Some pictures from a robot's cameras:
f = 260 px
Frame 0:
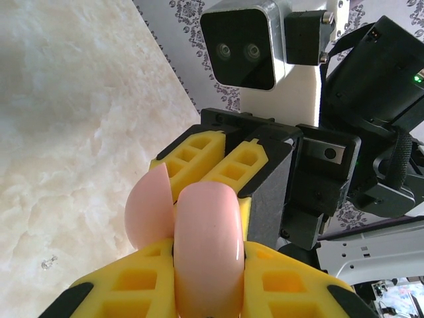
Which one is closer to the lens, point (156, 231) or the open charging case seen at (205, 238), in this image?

Looks like the open charging case seen at (205, 238).

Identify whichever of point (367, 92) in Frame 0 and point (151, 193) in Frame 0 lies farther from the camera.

Point (367, 92) in Frame 0 is the farther one.

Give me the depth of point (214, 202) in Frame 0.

Maybe 74 mm.

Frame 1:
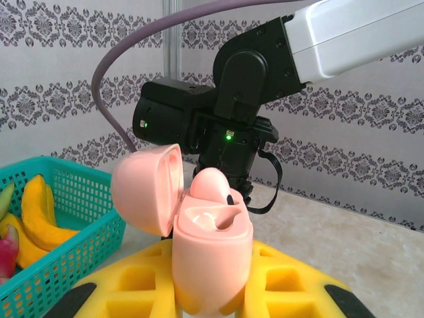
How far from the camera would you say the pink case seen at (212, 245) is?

The camera is 59 mm from the pink case seen at (212, 245).

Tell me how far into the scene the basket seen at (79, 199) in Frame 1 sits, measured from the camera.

Roughly 471 mm from the viewpoint.

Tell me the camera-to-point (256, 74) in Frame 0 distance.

Somewhere near 135 mm.

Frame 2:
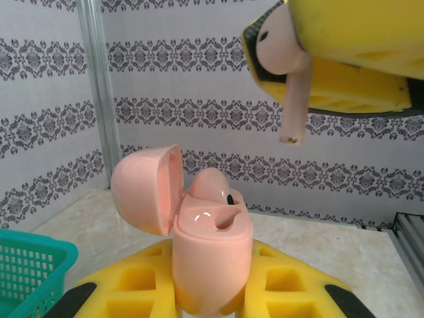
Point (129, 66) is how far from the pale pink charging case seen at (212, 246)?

I'd say 670 mm.

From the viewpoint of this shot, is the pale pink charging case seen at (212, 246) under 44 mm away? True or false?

false

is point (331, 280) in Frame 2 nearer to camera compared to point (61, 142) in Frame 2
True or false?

true

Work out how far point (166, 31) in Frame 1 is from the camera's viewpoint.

It's about 705 mm away.

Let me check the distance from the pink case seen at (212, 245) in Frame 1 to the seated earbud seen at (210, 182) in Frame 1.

It comes to 24 mm.

